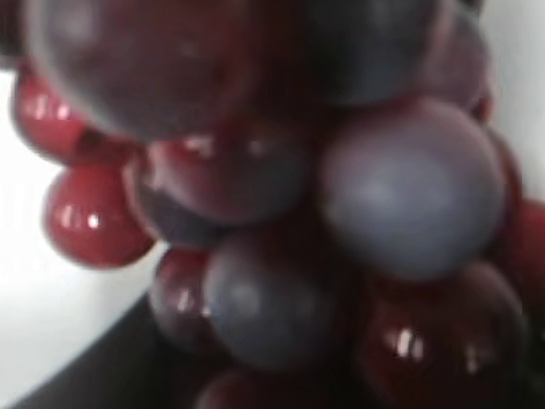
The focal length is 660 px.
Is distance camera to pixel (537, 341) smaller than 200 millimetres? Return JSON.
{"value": true}
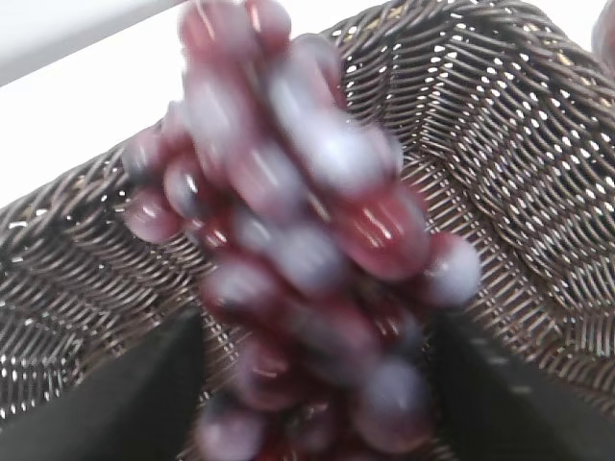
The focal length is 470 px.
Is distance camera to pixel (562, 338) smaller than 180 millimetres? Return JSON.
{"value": false}
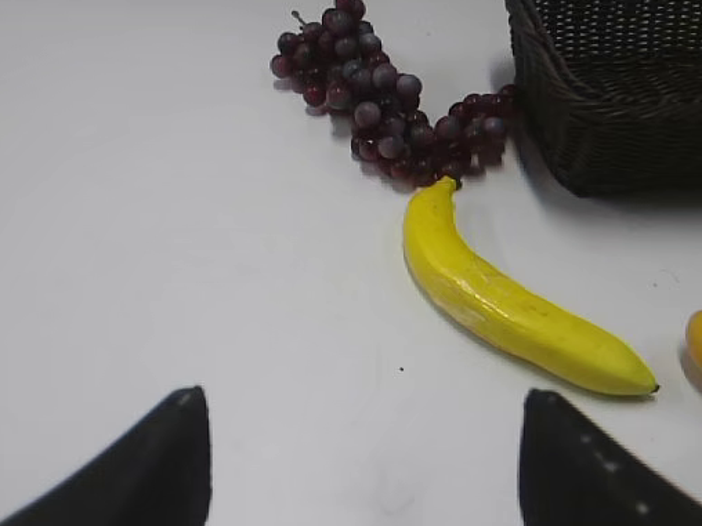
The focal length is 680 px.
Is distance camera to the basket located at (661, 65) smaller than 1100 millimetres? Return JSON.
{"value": true}
